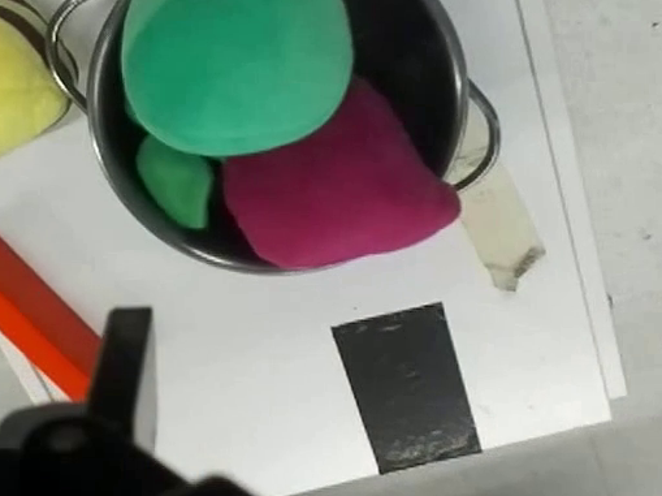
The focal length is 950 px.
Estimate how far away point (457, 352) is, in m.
0.408
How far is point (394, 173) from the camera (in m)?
0.294
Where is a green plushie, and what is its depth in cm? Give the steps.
Position in the image: (176, 176)
Opposite edges: (137, 168), (210, 199)
Size in pixels = sqrt((210 - 137)**2 + (199 - 168)**2) = 79 px
True size ~ 2.8 cm
Depth = focal length * true size / size in pixels = 950 * 2.8 / 79 = 33.7 cm
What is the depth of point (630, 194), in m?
1.238
